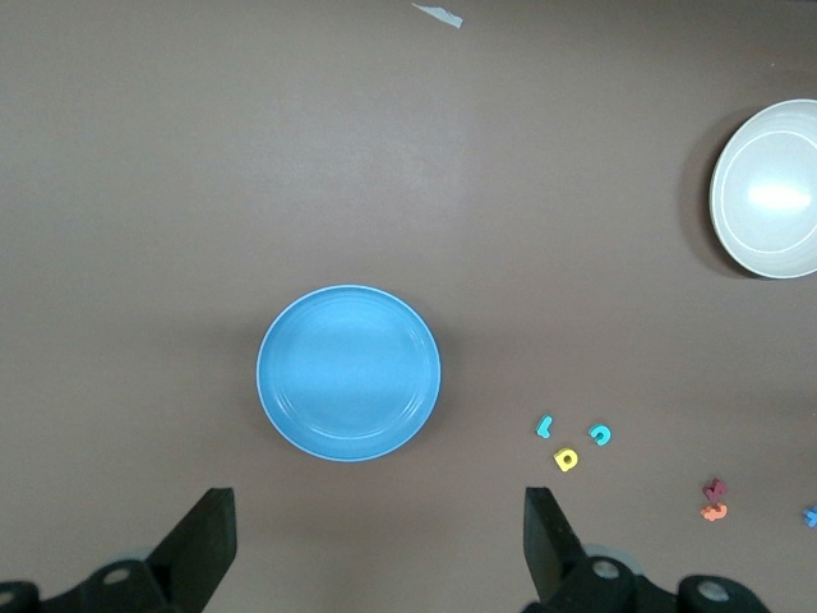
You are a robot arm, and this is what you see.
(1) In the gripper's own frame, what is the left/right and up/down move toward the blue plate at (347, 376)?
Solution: left by 0.063 m / down by 0.044 m
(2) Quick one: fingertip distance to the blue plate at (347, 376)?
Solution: 0.400 m
